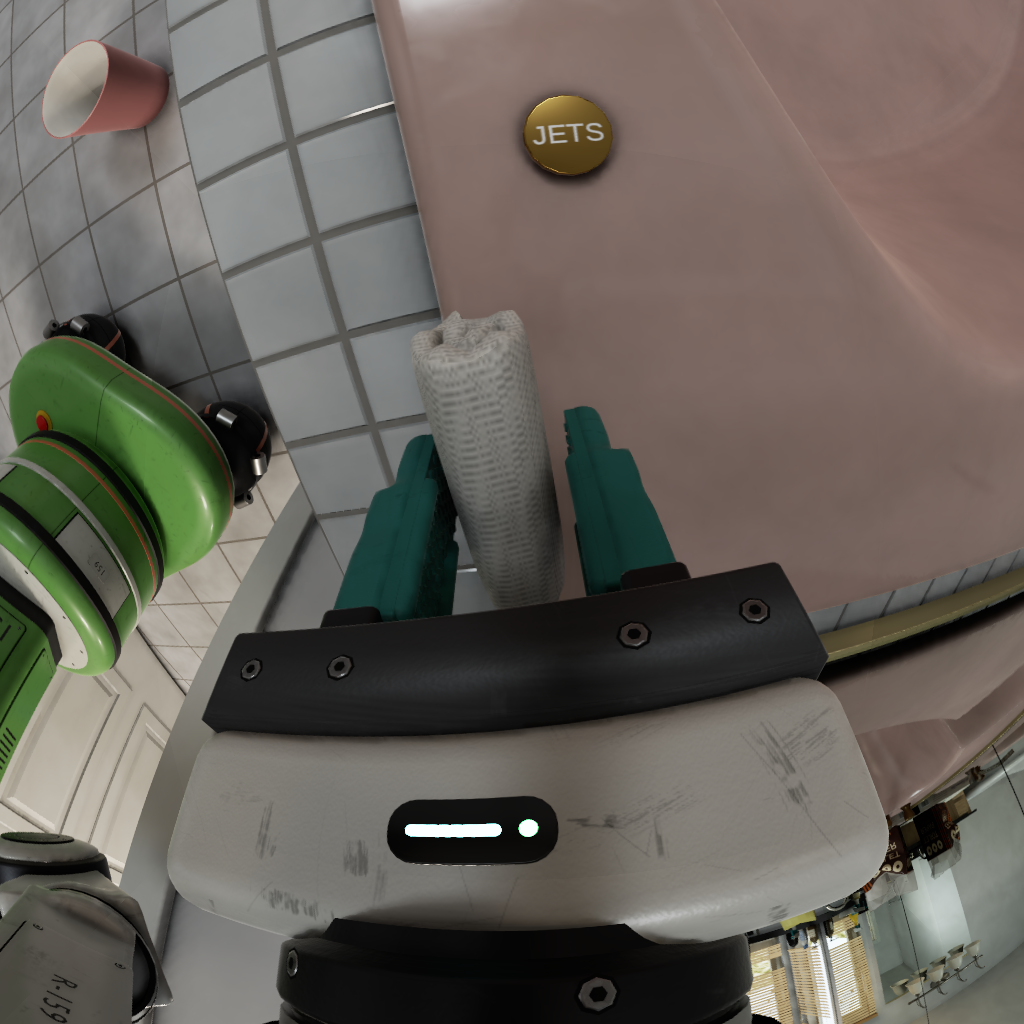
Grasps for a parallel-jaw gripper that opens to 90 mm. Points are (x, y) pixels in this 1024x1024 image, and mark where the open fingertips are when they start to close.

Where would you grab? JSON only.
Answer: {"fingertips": [[507, 99], [622, 176]]}

